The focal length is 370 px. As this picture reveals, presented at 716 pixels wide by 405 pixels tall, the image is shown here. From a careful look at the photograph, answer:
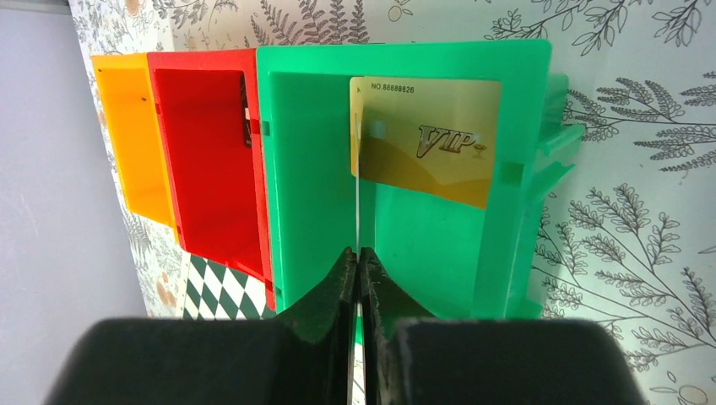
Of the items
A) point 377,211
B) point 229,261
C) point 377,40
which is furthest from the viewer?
point 229,261

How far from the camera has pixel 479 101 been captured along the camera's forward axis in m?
0.148

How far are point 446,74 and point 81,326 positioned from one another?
0.896 metres

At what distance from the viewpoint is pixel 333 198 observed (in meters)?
0.207

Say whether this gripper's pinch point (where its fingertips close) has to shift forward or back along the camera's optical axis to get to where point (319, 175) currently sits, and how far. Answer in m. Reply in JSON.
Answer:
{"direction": "forward", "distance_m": 0.044}

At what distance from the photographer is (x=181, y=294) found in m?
0.553

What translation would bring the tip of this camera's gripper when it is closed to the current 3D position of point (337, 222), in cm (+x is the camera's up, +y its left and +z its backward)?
(0.9, 1.3, -6.5)

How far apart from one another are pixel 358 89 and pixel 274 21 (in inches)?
4.70

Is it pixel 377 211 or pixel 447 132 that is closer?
pixel 447 132

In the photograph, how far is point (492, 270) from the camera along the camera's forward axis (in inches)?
4.53

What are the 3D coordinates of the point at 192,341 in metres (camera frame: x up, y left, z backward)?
(-0.012, 0.015, -0.032)

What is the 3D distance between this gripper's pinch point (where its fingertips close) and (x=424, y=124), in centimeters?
6.6

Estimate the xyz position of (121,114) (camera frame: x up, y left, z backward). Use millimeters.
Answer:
(83, 215, -324)

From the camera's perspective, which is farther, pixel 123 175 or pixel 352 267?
pixel 123 175

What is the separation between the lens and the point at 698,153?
0.438ft

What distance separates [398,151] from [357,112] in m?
0.033

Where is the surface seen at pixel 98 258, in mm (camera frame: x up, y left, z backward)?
(-104, 525, -721)

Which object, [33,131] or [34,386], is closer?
[33,131]

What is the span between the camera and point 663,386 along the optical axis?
0.162 metres

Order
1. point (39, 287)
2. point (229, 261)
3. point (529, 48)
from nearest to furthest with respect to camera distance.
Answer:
1. point (529, 48)
2. point (229, 261)
3. point (39, 287)

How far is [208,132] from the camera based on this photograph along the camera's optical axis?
267mm

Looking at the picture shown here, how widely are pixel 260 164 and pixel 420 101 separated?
0.271 ft

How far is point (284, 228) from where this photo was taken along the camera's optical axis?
18.3 cm

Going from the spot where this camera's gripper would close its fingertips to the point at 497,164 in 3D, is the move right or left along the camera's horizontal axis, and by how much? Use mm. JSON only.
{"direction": "right", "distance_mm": 40}

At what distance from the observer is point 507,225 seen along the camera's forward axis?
108mm

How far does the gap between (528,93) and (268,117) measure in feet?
0.363
